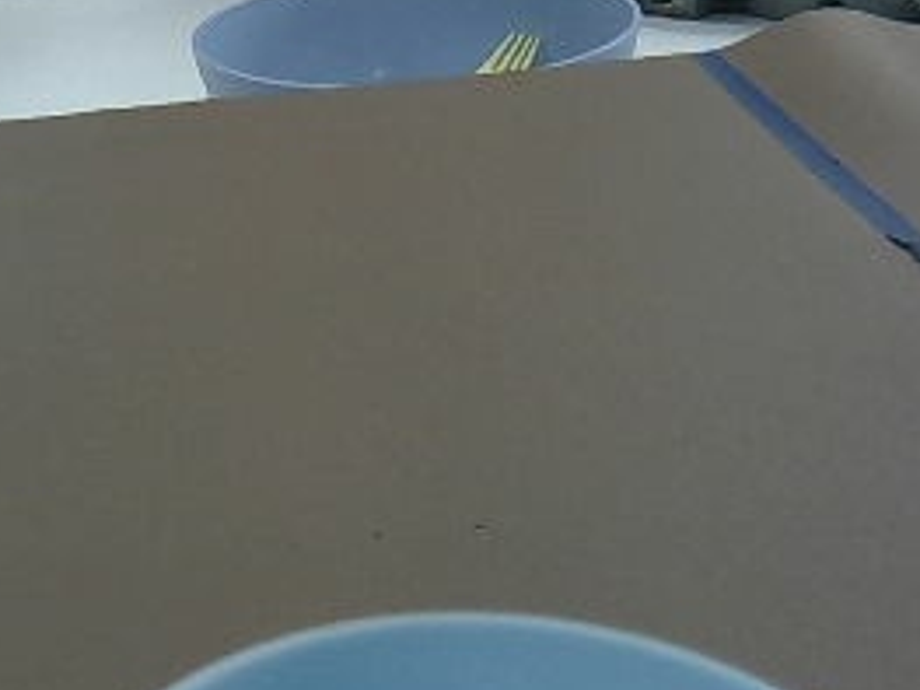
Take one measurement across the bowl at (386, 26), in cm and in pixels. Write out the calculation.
Physical size ≈ 19.7 cm
Edges: (193, 48), (631, 1)
Apparent size = √((631 - 193)² + (48 - 1)²) = 441 px
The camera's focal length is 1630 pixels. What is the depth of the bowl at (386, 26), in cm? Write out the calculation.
Distance from the camera = focal length × physical size / apparent size = 1630 × 19.7 / 441 = 72.8 cm
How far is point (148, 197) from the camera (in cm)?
53.3
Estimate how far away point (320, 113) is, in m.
0.60
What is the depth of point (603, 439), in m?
0.38
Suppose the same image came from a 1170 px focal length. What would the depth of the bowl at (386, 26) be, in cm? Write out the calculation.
Distance from the camera = focal length × physical size / apparent size = 1170 × 19.7 / 441 = 52.3 cm
